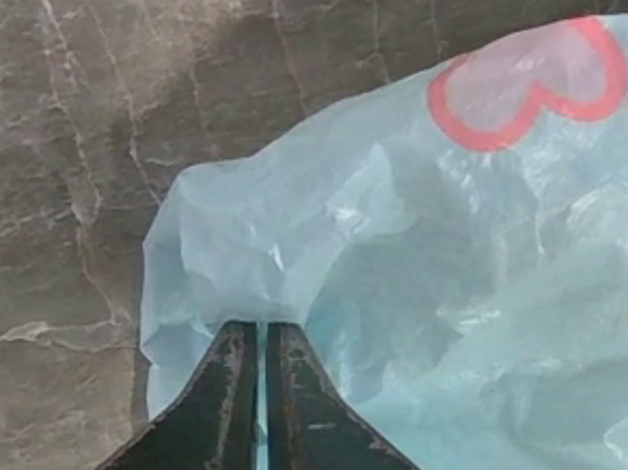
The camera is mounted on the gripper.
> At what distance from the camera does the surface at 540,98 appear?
13.9 cm
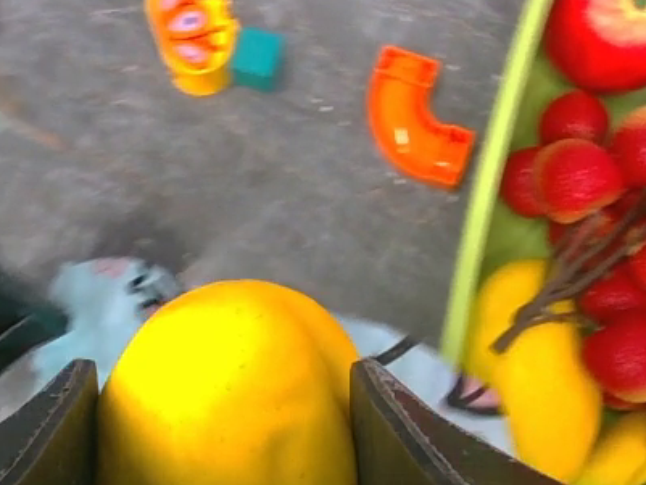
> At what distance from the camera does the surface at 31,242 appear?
39.8 cm
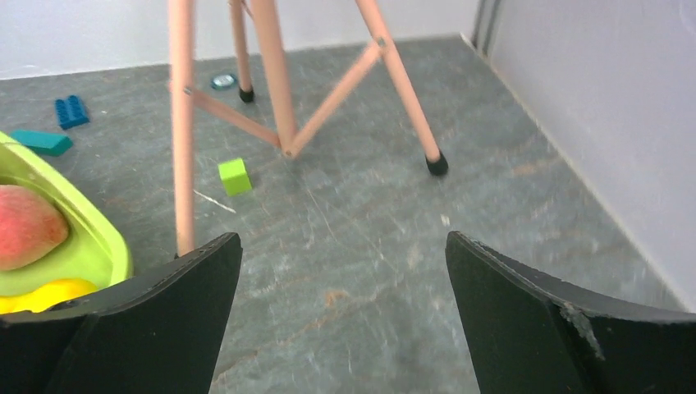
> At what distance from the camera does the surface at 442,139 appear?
40.5 cm
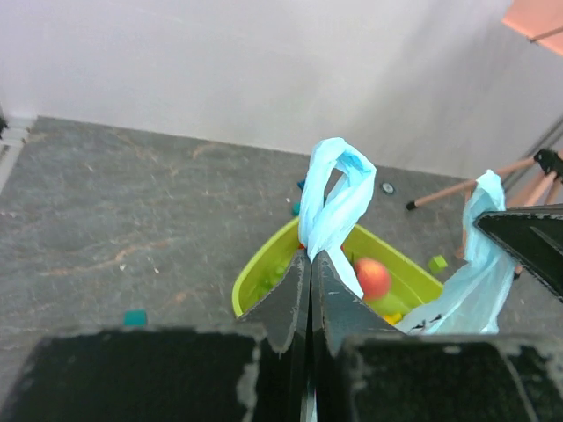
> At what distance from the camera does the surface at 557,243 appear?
23.8 cm
